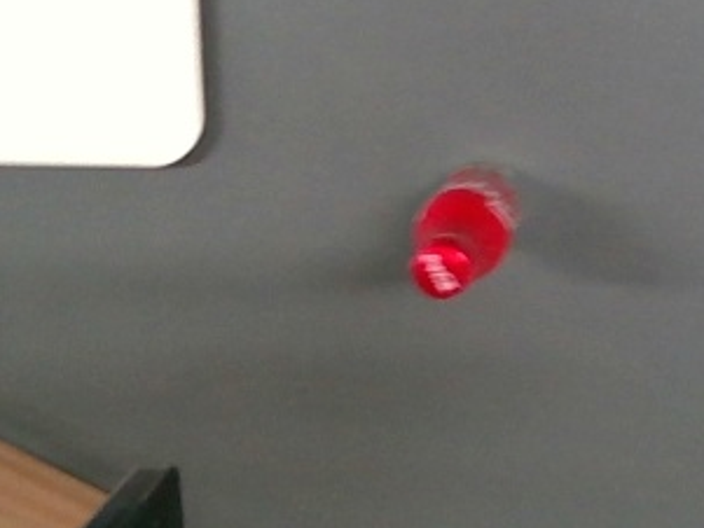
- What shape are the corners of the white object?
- The visible corner of the white object is rounded.
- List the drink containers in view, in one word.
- Bottle
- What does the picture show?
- A small red bottle with a red cap stands on a grey surface, with part of a white flat object at the top left and a wood-coloured item and a black piece at the bottom left.
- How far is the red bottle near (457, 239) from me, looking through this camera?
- 44 centimetres.
